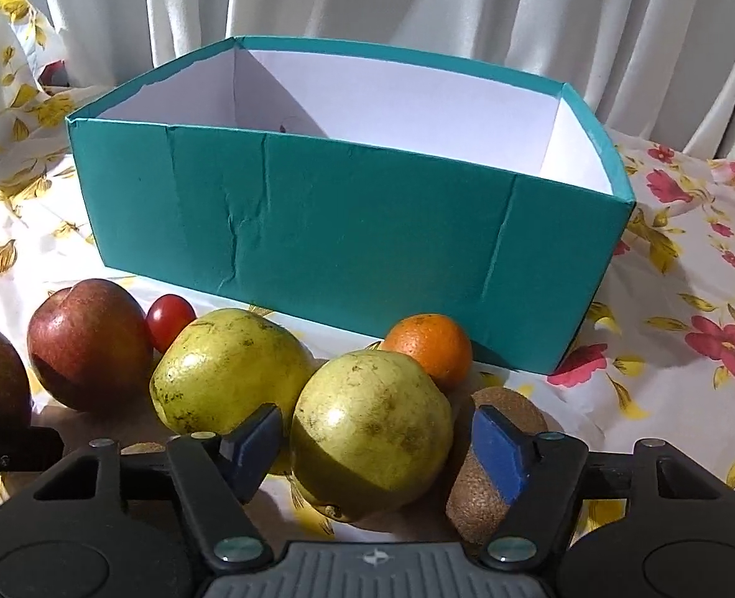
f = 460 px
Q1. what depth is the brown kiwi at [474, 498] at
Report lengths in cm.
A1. 14.9 cm

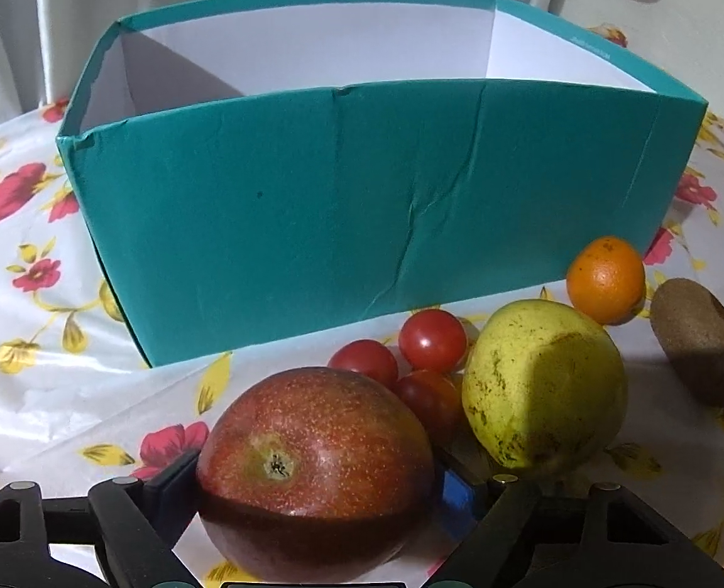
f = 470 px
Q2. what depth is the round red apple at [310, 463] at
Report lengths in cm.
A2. 10.0 cm

